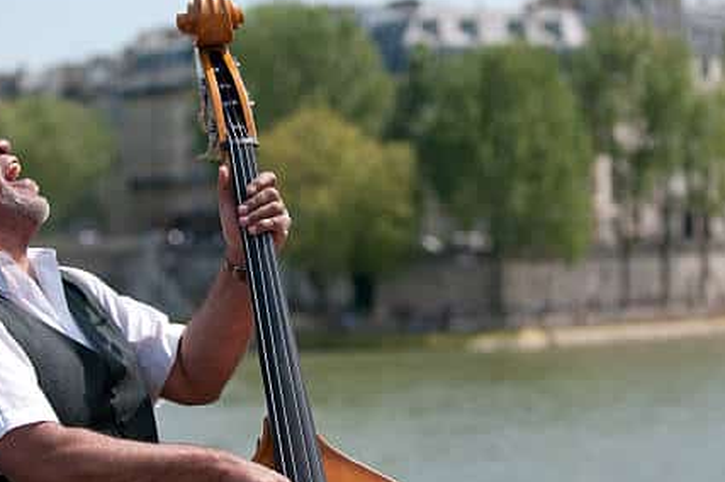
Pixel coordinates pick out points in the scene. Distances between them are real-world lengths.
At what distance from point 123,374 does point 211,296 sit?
0.25 metres

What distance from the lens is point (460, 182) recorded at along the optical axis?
123 ft

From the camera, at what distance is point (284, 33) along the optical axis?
40.2 metres

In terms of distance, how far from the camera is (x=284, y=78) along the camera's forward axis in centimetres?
4064

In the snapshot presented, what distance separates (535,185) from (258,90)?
6748 mm

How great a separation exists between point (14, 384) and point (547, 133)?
3570cm

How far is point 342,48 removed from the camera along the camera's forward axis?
40961 millimetres

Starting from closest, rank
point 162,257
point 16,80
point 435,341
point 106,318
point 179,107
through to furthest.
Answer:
1. point 106,318
2. point 435,341
3. point 162,257
4. point 179,107
5. point 16,80

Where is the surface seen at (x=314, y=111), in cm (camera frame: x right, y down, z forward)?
(-96, -263, 3905)

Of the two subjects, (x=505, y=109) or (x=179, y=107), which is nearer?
(x=505, y=109)

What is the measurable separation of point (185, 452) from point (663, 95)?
1545 inches

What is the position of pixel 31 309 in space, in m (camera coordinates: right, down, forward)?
(-0.40, 0.08, 2.33)

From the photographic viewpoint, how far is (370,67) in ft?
136

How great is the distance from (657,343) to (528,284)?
379 cm

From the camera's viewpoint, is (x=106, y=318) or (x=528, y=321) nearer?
(x=106, y=318)

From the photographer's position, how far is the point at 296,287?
41561mm

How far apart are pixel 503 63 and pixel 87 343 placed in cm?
3573

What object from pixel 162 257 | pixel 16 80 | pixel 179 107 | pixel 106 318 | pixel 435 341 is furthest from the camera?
pixel 16 80

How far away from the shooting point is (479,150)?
37.0m

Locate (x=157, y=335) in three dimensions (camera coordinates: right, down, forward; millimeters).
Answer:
(-274, 126, 2564)

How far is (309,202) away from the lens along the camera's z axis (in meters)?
36.2

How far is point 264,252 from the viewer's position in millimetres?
2369

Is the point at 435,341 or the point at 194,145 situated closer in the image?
the point at 435,341
